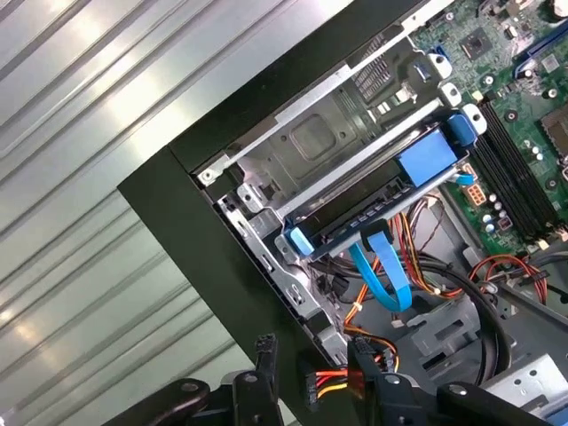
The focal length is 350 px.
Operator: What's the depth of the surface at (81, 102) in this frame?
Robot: Roughly 357 mm
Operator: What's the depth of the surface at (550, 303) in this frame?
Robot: Roughly 365 mm
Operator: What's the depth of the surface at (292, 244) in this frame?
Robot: Roughly 206 mm
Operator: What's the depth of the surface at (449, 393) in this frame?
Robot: Roughly 98 mm
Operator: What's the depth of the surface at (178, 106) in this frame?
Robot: Roughly 355 mm
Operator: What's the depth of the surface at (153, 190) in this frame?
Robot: Roughly 186 mm
